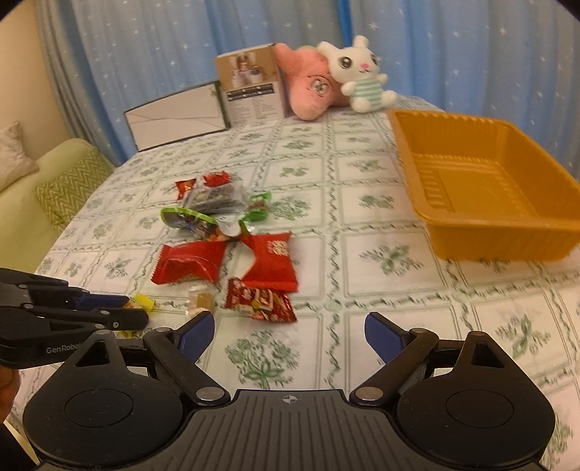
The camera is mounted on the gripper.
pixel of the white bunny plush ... (x=359, y=76)
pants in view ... No
